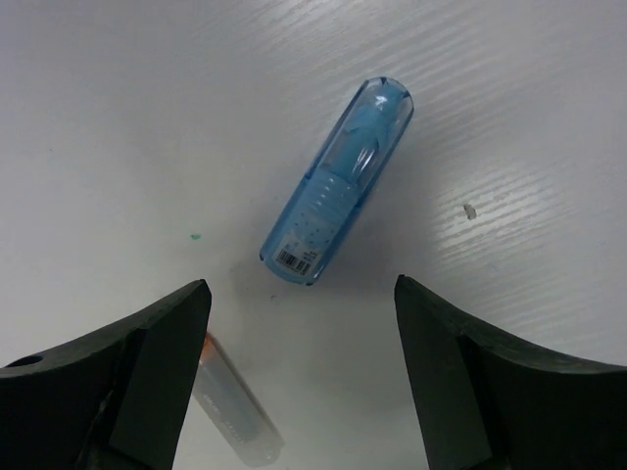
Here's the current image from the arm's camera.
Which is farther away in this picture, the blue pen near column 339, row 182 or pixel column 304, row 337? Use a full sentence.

Comparing pixel column 304, row 337 and the blue pen near column 339, row 182, the more distant object is pixel column 304, row 337.

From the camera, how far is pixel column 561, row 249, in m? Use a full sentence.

In this image, the depth of pixel column 561, row 249 is roughly 0.153 m.

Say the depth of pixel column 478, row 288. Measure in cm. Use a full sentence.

In this image, the depth of pixel column 478, row 288 is roughly 16.4 cm.

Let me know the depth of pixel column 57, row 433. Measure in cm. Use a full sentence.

In camera coordinates, pixel column 57, row 433 has a depth of 6.2 cm.

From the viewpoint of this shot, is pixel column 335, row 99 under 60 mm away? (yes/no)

no

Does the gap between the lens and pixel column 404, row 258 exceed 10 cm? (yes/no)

yes

